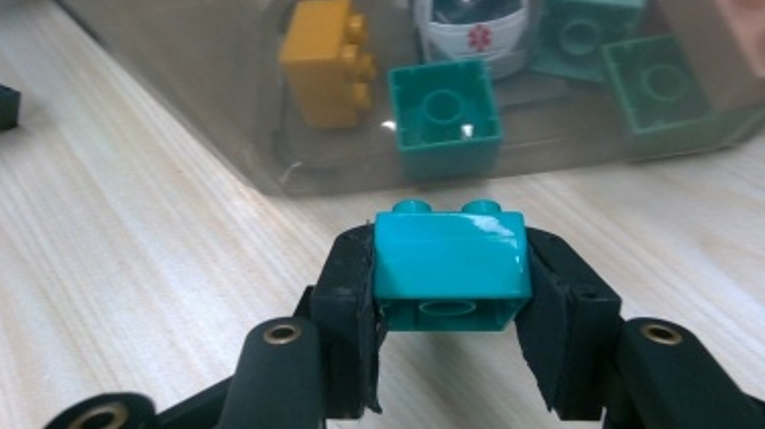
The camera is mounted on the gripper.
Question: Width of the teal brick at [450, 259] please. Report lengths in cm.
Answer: 2.9 centimetres

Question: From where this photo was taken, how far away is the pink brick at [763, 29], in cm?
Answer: 11.3 centimetres

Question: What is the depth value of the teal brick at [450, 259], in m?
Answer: 0.085 metres

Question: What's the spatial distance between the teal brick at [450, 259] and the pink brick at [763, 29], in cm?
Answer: 10.5 centimetres

